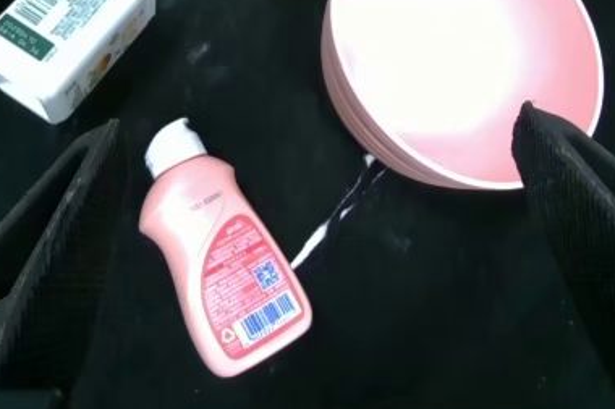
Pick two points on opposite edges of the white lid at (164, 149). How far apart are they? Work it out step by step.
Physical size ~ 2.6 cm
Opposite edges: (146, 159), (196, 134)
Size in the image = sqrt((196 - 146)**2 + (159 - 134)**2) = 56 px
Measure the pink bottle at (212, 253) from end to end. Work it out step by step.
Physical size ~ 11.0 cm
Opposite edges: (152, 143), (269, 355)
Size in the image = sqrt((269 - 152)**2 + (355 - 143)**2) = 242 px
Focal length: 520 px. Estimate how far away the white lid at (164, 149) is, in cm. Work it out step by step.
Distance from the camera = focal length * physical size / size in the image = 520 * 2.6 / 56 = 24.1 cm
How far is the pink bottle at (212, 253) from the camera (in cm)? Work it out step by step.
Distance from the camera = focal length * physical size / size in the image = 520 * 11.0 / 242 = 23.6 cm
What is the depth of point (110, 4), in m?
0.237
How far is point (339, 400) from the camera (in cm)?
25.1
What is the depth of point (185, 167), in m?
0.240
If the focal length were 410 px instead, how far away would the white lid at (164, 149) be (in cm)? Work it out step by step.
Distance from the camera = focal length * physical size / size in the image = 410 * 2.6 / 56 = 19.0 cm
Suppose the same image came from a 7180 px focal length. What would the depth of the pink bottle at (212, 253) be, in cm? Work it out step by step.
Distance from the camera = focal length * physical size / size in the image = 7180 * 11.0 / 242 = 326.4 cm
